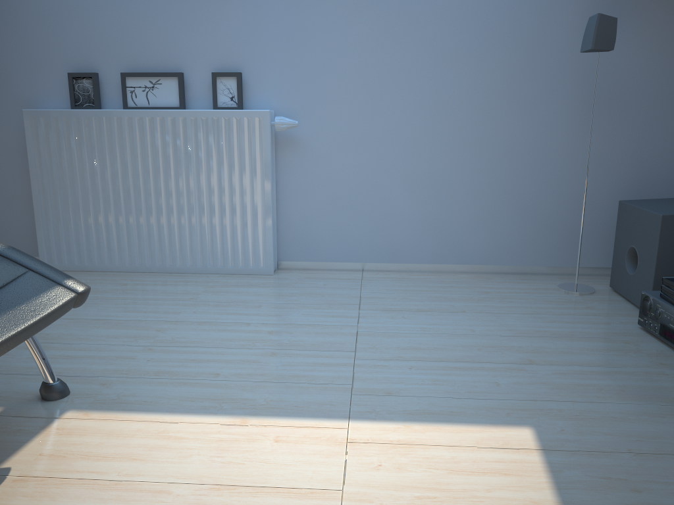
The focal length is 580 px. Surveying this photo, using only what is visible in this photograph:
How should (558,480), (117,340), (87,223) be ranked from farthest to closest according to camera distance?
(87,223), (117,340), (558,480)

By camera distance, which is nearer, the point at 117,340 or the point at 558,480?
the point at 558,480

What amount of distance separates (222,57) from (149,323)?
1355 mm

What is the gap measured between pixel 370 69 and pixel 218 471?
2049mm

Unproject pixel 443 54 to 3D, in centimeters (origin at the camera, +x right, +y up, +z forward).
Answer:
(50, 93, 273)

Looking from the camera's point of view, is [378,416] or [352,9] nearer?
[378,416]

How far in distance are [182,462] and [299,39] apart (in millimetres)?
2075

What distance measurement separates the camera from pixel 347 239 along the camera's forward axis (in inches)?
117

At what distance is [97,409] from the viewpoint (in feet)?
5.10

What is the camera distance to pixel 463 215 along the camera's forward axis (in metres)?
2.89

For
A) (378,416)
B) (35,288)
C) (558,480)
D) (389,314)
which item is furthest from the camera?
(389,314)

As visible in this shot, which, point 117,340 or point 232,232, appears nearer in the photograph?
point 117,340

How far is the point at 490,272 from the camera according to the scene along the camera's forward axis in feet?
9.68

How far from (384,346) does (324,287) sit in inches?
29.5

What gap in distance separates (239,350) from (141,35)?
1.73 metres

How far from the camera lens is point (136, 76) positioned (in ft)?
9.17

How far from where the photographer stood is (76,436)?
1.42 metres

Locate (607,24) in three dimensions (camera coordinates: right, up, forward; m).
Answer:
(1.10, 0.93, 2.37)

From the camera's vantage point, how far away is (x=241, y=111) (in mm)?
2730

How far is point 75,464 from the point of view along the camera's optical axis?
1.31 meters

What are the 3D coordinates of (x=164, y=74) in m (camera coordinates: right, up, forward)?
(-0.82, 0.85, 2.78)

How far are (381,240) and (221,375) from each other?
139 cm

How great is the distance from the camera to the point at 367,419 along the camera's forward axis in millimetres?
1511
